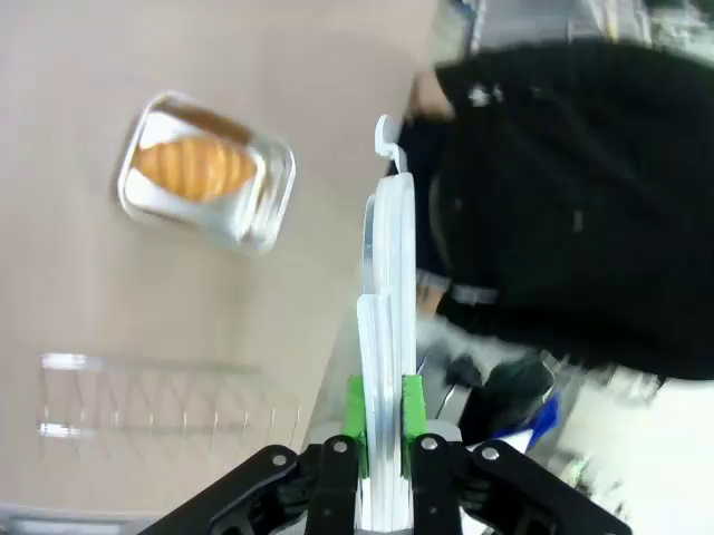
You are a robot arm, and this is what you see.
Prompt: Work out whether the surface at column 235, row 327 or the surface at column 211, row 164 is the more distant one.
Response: the surface at column 235, row 327

